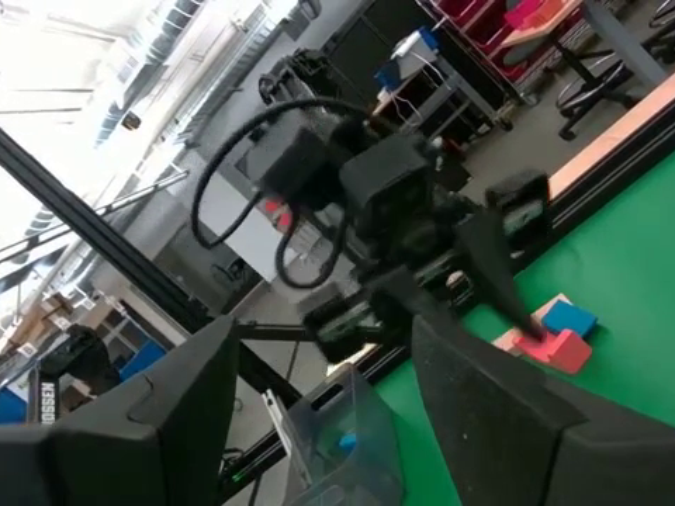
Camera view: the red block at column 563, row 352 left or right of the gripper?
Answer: right
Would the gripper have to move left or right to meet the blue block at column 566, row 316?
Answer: right
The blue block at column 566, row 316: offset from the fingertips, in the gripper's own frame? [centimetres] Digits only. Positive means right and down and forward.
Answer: 26.3, 15.1, 29.0
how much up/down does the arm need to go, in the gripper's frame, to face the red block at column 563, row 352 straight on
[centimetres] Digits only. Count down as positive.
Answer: 16.4
